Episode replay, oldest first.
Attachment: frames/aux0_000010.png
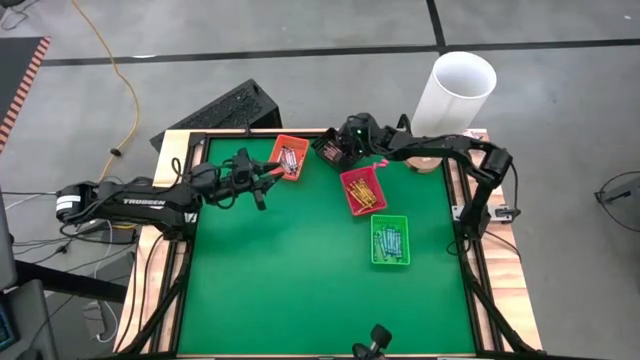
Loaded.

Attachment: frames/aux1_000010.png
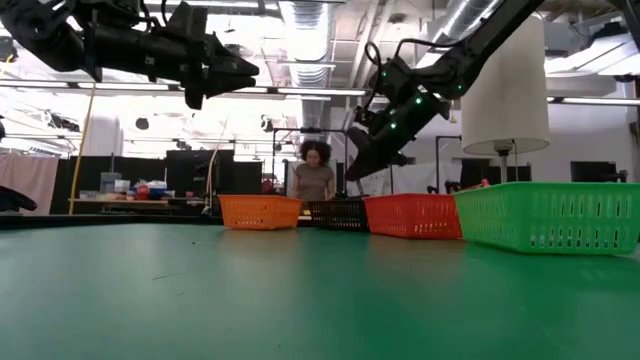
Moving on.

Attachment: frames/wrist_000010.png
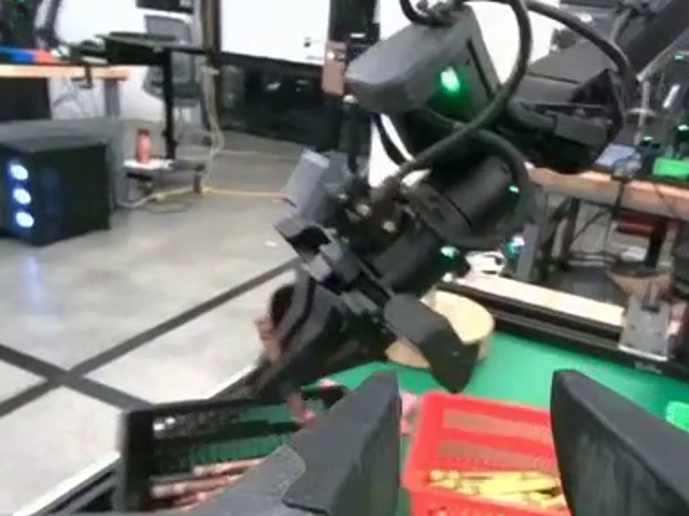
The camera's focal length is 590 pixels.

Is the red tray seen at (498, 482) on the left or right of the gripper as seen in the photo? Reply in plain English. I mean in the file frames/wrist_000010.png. To grasp the red tray seen at (498, 482), the jaws have to slide right.
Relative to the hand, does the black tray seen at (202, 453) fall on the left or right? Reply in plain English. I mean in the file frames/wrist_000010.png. Aligning the TCP with the black tray seen at (202, 453) requires a shift to the left.
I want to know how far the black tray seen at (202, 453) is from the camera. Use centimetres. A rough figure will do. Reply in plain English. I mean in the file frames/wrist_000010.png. The distance from the camera to the black tray seen at (202, 453) is 40 centimeters.
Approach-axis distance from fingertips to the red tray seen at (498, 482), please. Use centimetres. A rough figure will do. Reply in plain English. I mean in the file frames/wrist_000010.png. The fingertips would draw level with the red tray seen at (498, 482) after a forward move of 26 centimeters.
